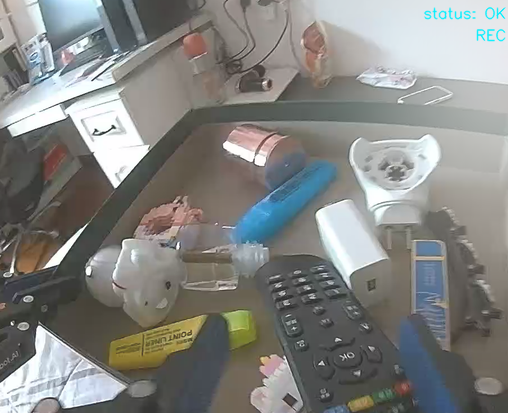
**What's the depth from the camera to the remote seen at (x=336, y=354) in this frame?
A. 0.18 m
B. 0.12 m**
B.

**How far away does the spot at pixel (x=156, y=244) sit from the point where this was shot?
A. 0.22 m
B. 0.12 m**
A.

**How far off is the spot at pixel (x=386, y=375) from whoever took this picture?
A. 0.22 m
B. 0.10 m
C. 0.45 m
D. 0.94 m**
B.

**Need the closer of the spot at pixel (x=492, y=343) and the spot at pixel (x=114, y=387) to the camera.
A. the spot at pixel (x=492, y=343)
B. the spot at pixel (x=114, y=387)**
A.

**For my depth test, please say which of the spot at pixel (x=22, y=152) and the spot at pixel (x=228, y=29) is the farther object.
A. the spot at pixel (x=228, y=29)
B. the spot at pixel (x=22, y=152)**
B.

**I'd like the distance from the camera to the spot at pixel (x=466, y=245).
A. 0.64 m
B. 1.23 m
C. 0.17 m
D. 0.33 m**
C.

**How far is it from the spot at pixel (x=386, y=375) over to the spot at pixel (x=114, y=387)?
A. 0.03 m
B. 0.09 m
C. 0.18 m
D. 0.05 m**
C.

